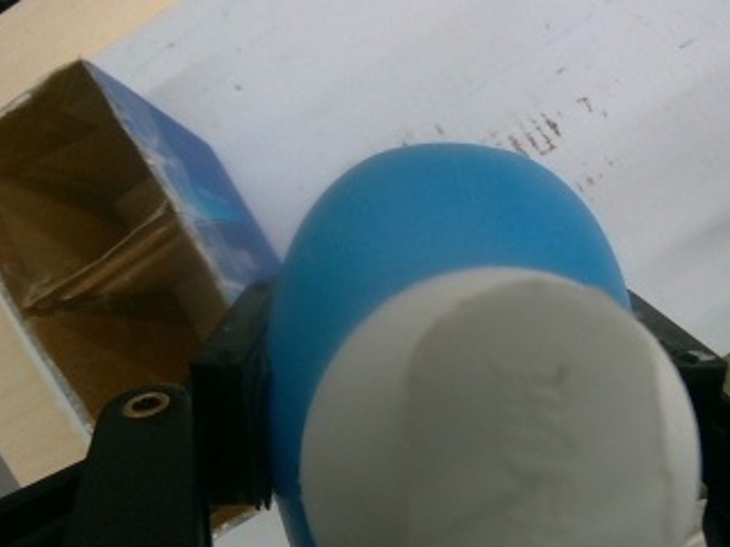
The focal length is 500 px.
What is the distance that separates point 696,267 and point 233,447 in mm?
440

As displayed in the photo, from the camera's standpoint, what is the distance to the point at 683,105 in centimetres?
40.1

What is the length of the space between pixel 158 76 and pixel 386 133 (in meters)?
0.20

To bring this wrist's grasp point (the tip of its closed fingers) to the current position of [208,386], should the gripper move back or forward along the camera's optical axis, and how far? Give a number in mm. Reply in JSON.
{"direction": "back", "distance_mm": 36}

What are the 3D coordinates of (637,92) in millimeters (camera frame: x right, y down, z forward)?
(228, -152, 403)

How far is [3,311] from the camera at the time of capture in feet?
1.50

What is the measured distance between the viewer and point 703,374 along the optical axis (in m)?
0.07

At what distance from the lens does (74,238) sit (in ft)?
1.14

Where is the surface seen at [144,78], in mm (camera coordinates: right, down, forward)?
(-188, -167, 430)

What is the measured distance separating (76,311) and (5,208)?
0.07 metres

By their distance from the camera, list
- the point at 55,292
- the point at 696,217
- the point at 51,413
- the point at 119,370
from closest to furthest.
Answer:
the point at 55,292 < the point at 119,370 < the point at 696,217 < the point at 51,413

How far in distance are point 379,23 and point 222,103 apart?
0.490 ft

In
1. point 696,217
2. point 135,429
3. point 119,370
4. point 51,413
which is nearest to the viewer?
point 135,429

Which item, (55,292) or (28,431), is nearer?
(55,292)

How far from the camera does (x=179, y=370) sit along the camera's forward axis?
0.36m

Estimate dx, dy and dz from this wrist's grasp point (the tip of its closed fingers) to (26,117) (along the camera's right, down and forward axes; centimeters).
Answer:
(-20.1, -9.4, 16.7)

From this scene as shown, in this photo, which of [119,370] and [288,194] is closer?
[119,370]

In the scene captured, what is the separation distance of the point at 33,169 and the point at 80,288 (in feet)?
0.30

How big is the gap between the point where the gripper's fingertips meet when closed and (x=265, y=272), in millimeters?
249

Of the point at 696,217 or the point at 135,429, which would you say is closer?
the point at 135,429

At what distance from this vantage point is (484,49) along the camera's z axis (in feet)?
1.35

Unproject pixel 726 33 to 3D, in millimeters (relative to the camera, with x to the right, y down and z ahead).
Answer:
(303, -202, 399)

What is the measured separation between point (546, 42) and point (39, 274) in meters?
0.41

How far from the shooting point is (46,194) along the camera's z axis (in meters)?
0.34

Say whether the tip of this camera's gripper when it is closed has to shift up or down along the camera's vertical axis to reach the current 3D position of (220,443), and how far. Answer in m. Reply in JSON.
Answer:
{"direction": "down", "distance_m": 0.019}

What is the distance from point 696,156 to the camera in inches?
15.77

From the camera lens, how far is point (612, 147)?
1.327 feet
